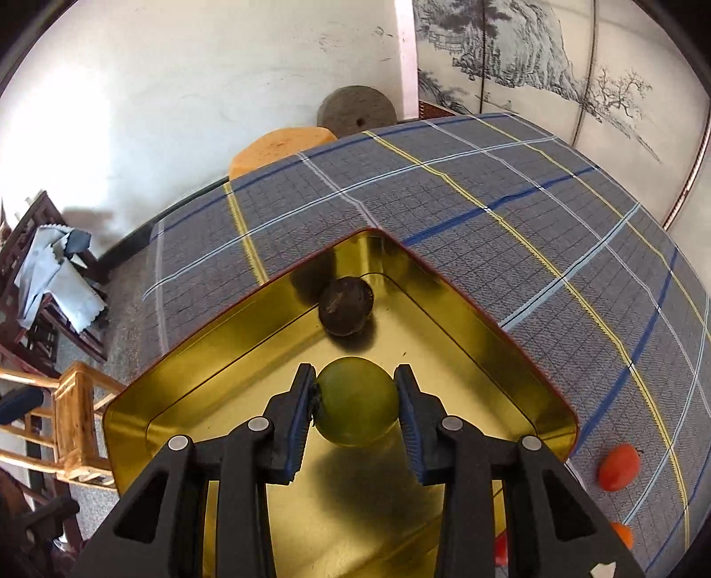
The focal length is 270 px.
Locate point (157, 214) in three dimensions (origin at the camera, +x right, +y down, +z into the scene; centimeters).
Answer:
(-116.7, -52.2, 126.3)

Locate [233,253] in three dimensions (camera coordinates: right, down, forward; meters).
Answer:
(-0.116, -0.047, 0.243)

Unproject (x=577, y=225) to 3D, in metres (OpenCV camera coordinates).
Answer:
(0.244, -0.084, 0.216)

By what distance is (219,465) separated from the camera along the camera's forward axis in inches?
2.45

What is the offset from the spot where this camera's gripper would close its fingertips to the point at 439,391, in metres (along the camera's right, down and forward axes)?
(0.051, 0.018, 0.025)

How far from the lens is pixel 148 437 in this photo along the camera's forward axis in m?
0.146

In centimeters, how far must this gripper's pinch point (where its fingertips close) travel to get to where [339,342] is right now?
5.5

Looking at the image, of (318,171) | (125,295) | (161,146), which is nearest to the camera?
(318,171)

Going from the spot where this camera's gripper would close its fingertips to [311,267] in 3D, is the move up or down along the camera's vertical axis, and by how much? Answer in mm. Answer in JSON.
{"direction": "up", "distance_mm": 58}

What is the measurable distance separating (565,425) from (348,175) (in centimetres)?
30.6

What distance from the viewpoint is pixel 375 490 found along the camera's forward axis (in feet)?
0.419

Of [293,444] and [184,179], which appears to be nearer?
[293,444]

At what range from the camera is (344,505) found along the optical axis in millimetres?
124

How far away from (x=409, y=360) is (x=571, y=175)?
37.3 centimetres

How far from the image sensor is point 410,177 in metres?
0.277

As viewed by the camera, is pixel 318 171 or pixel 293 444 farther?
pixel 318 171

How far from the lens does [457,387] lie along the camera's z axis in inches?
6.03

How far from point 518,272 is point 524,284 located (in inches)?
0.48

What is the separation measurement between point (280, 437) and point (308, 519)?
99 millimetres

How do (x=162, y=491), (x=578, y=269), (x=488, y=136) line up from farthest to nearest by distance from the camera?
1. (x=488, y=136)
2. (x=578, y=269)
3. (x=162, y=491)

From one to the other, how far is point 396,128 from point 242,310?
0.367 m

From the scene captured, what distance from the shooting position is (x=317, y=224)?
0.247 m

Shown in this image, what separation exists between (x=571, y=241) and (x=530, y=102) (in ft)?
3.224

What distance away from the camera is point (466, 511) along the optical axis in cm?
4.4

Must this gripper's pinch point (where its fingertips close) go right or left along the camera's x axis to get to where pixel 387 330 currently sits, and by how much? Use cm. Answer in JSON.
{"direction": "right", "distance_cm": 2.1}

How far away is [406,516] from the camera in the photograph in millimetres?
117

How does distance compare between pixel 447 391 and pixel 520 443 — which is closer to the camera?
pixel 520 443
